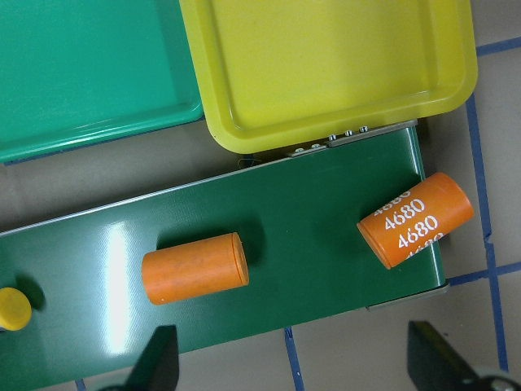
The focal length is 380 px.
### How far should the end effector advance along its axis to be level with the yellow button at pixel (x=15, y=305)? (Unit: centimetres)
16.8 cm

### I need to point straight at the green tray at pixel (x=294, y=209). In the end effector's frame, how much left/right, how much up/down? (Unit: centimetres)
1.6 cm right and 2.5 cm up

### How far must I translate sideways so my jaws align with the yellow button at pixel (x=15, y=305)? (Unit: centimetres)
23.2 cm left

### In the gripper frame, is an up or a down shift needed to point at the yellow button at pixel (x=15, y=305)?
down

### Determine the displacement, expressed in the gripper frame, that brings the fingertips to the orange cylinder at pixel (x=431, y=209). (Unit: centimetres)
13.0 cm right, 2.8 cm up and 16.3 cm forward

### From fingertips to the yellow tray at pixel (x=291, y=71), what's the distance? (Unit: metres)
0.292 m

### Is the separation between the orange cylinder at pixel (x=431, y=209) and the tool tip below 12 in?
yes

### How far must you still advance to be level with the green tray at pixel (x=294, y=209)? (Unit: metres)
0.183 m

